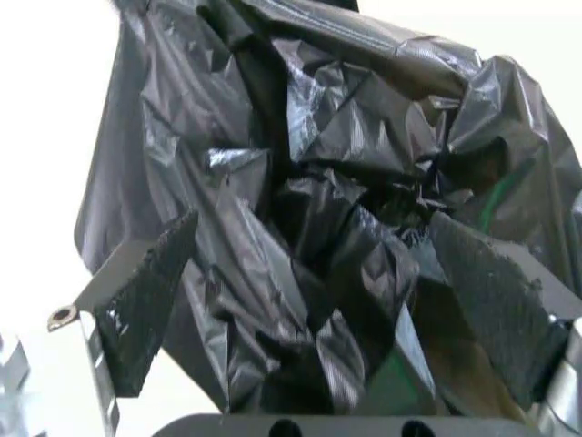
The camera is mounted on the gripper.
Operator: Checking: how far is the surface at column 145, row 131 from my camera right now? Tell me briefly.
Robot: The camera sees the surface at column 145, row 131 at a depth of 19.9 centimetres.
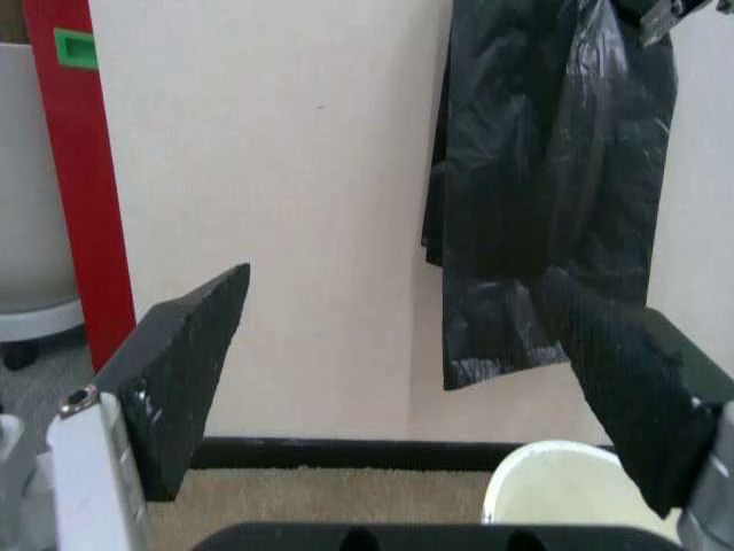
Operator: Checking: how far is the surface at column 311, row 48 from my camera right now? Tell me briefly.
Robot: The camera sees the surface at column 311, row 48 at a depth of 46.6 centimetres.
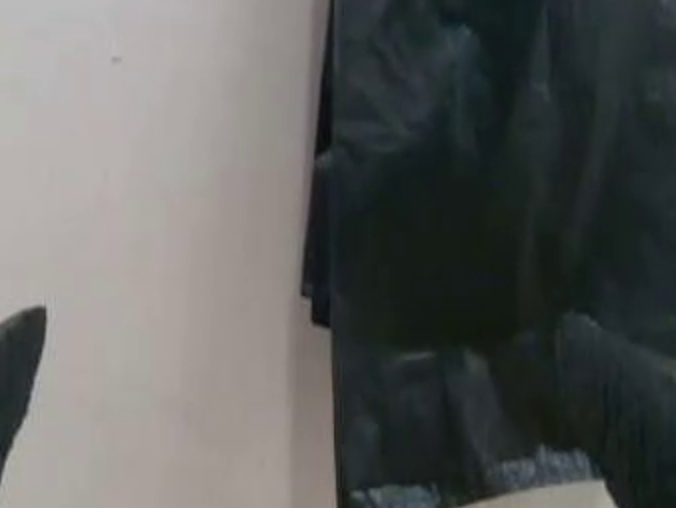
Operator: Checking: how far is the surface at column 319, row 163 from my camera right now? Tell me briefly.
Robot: The camera sees the surface at column 319, row 163 at a depth of 50.9 centimetres.
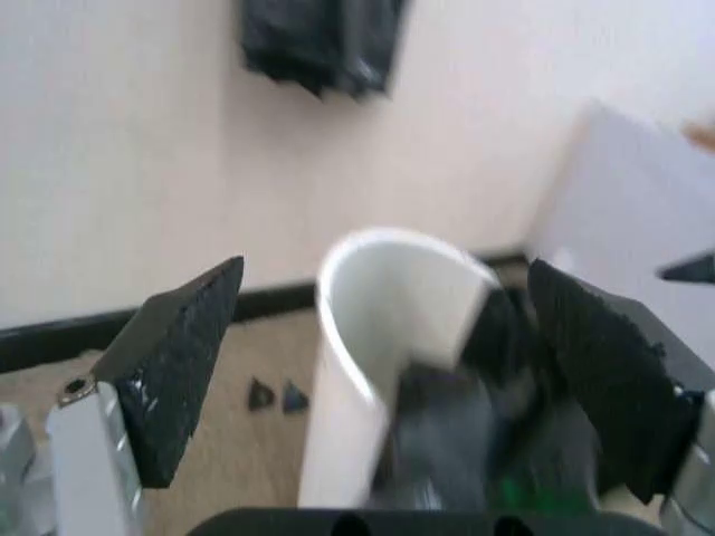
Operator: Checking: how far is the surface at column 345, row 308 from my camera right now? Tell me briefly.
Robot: The camera sees the surface at column 345, row 308 at a depth of 41.6 centimetres.
